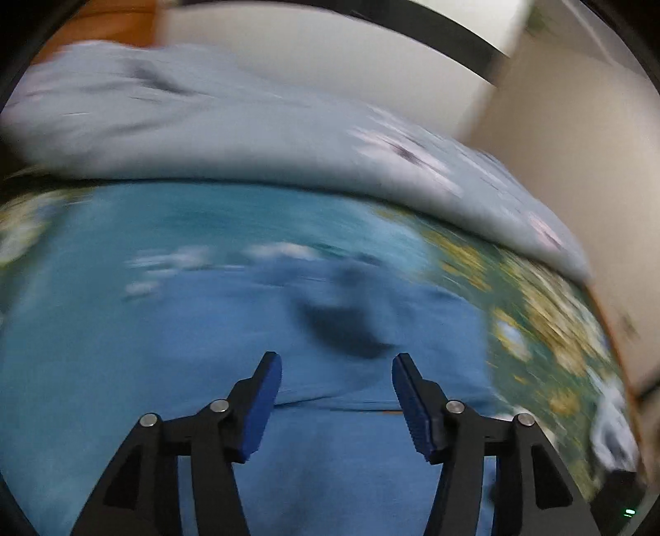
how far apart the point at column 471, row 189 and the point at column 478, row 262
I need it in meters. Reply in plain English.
In the real scene, the point at column 471, row 189 and the point at column 478, row 262 are separated by 0.166 meters, point to point.

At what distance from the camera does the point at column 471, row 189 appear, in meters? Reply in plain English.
The depth of the point at column 471, row 189 is 0.446 meters.

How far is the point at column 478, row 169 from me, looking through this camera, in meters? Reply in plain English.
The point at column 478, row 169 has a depth from the camera of 0.574 meters.

